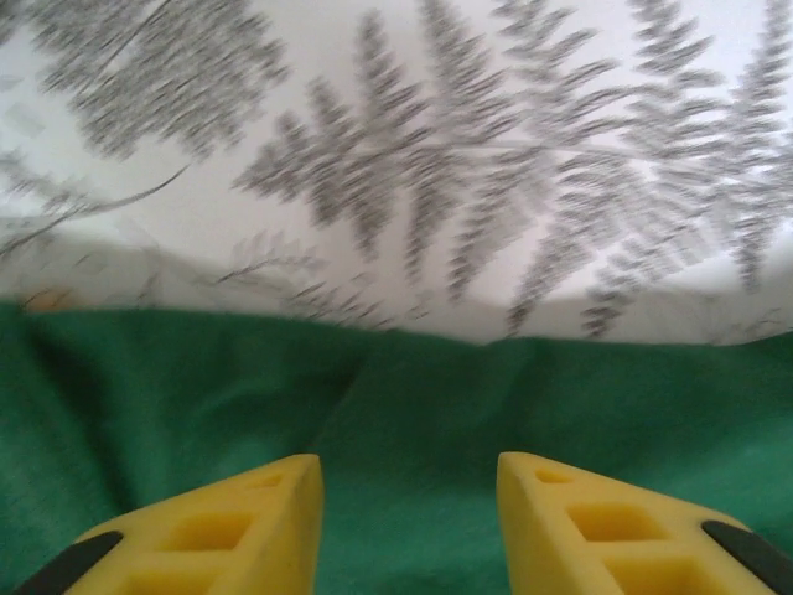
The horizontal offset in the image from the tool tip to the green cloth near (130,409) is 6.7 cm to the left.
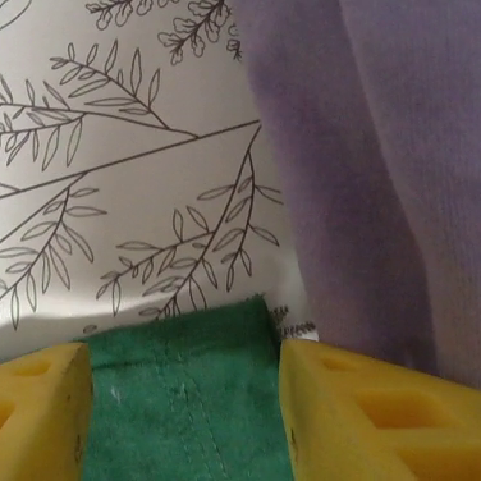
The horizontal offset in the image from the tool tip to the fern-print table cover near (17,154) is 3.5 cm to the left.
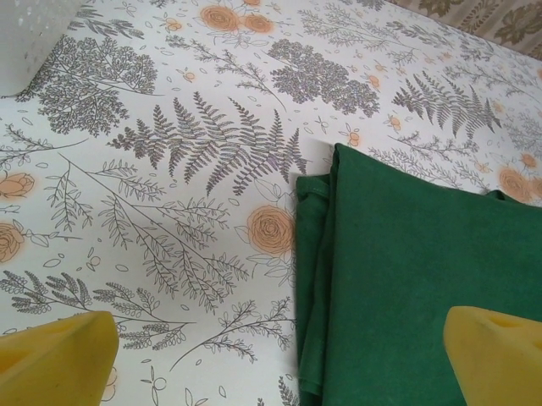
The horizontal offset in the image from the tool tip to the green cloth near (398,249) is 9.7 cm to the right.
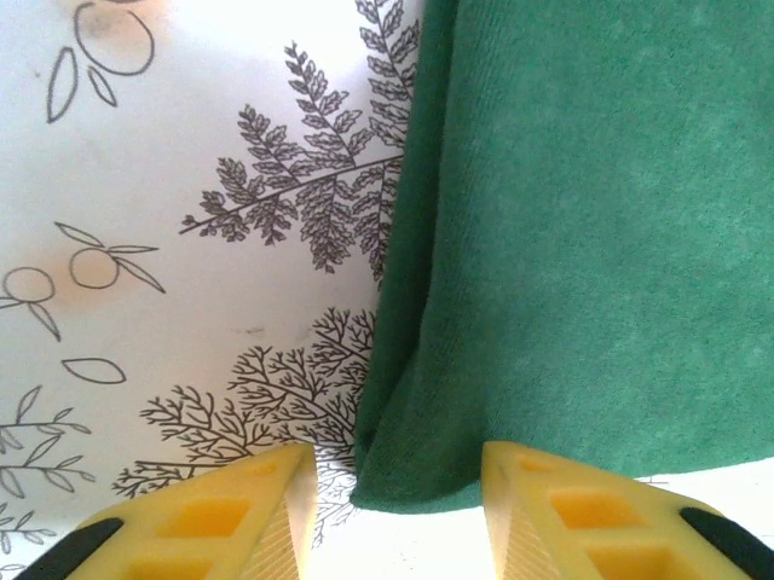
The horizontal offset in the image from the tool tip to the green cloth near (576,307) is 3.8 cm to the right.
